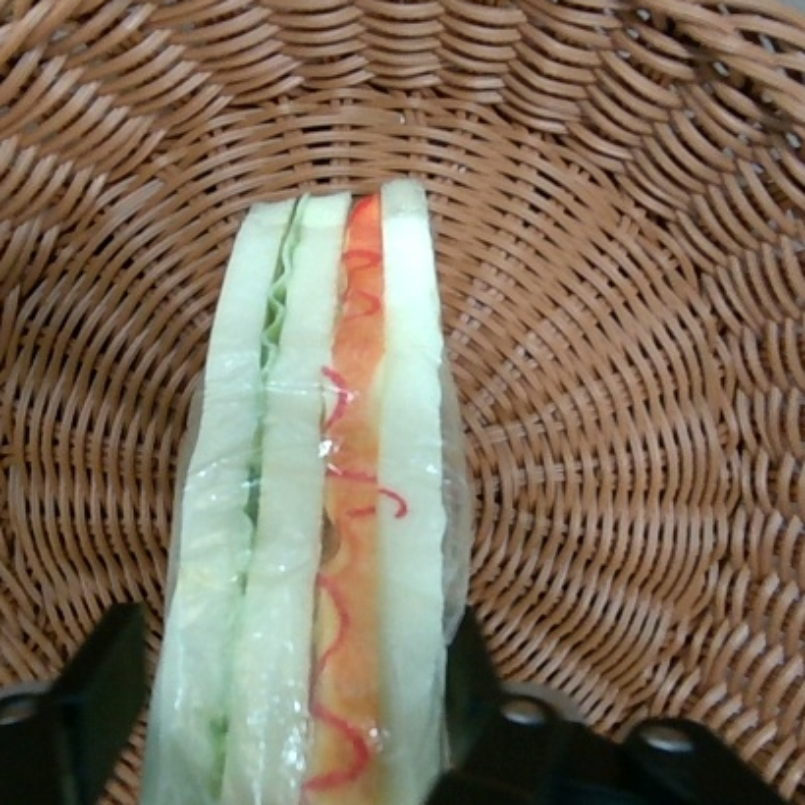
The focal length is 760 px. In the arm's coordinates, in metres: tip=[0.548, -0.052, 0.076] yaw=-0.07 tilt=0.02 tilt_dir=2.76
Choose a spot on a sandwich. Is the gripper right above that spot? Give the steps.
Sandwich: pixel (319, 540)
Where the gripper would land: (296, 636)
Gap right in the picture ≈ 0.006 m
Gap up in the picture ≈ 0.029 m
Picture right, in the arm's axes = (cos(yaw), sin(yaw)) = (cos(-0.07), sin(-0.07)) = (0.998, -0.070)
Picture up, in the arm's axes = (-sin(yaw), cos(yaw)) = (0.070, 0.998)
Move = gap right × picture right + gap up × picture up = 0.006 × (0.998, -0.070) + 0.029 × (0.070, 0.998) = (0.008, 0.029) m
Goal = tip + move = (0.548, -0.052) + (0.008, 0.029) = (0.556, -0.023) m
Length of the move = √(0.008² + 0.029²) = 0.030 m
Lined up (within 0.02 m)? 0.030 ≥ 0.02, so no
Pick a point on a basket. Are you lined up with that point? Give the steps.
Basket: pixel (662, 403)
Where the gripper would land: (296, 636)
Gap right in the picture ≈ 0.100 m
Gap up in the picture ≈ 0.039 m
Picture right, in the arm's axes = (cos(yaw), sin(yaw)) = (cos(-0.07), sin(-0.07)) = (0.998, -0.070)
Picture up, in the arm's axes = (-sin(yaw), cos(yaw)) = (0.070, 0.998)
Move = gap right × picture right + gap up × picture up = 0.100 × (0.998, -0.070) + 0.039 × (0.070, 0.998) = (0.103, 0.032) m
Goal = tip + move = (0.548, -0.052) + (0.103, 0.032) = (0.651, -0.020) m
Length of the move = √(0.103² + 0.032²) = 0.108 m
Lined up (within 0.02 m)? 0.108 ≥ 0.02, so no
